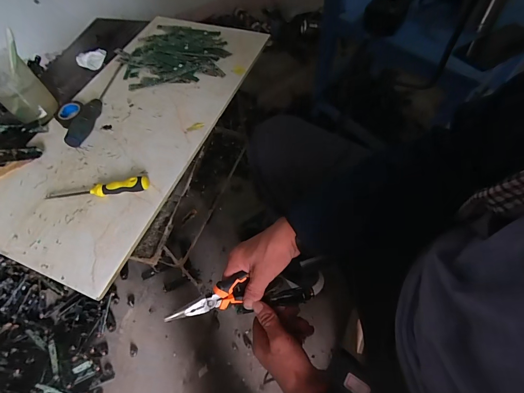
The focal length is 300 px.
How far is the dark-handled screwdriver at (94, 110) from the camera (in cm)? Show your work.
Edge pixels: (121, 63), (69, 146)
Actual span across the line of sight ≈ 18.4 cm
Span in pixels = sqrt((121 - 69)^2 + (146 - 63)^2) = 98 px
Depth = focal length * actual span / span in pixels = 300 * 18.4 / 98 = 56.3 cm
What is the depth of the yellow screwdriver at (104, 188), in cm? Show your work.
Edge pixels: (45, 198), (149, 181)
Actual span across the line of sight ≈ 16.0 cm
Span in pixels = sqrt((149 - 45)^2 + (198 - 181)^2) = 105 px
Depth = focal length * actual span / span in pixels = 300 * 16.0 / 105 = 45.7 cm
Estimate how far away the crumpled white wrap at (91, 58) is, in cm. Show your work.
Edge pixels: (75, 61), (106, 53)
Actual span across the line of sight ≈ 7.1 cm
Span in pixels = sqrt((106 - 75)^2 + (61 - 53)^2) = 32 px
Depth = focal length * actual span / span in pixels = 300 * 7.1 / 32 = 66.6 cm
